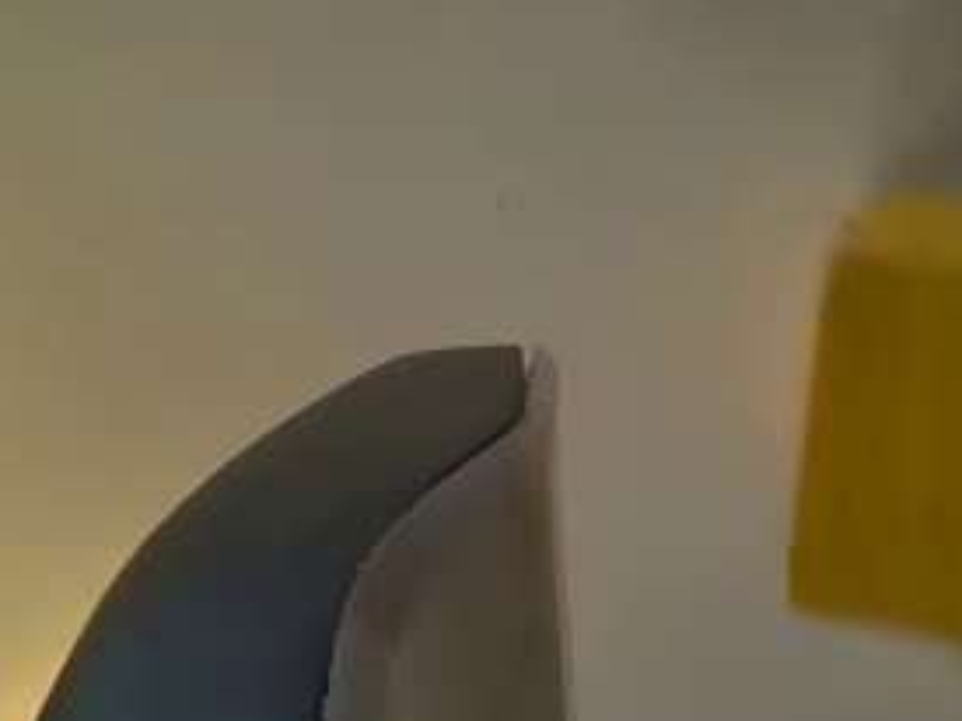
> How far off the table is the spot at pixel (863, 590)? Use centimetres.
It's 3.9 cm up.
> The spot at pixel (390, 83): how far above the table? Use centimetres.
Its height is 0.0 cm.
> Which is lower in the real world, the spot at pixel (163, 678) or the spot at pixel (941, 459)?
It's the spot at pixel (941, 459).
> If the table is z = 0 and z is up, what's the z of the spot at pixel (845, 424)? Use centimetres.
It's 4.0 cm up.
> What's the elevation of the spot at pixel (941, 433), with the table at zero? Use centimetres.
Its height is 3.9 cm.
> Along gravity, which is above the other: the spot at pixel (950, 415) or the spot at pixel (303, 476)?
It's the spot at pixel (303, 476).
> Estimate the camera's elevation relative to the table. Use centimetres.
The camera is at 17.3 cm.
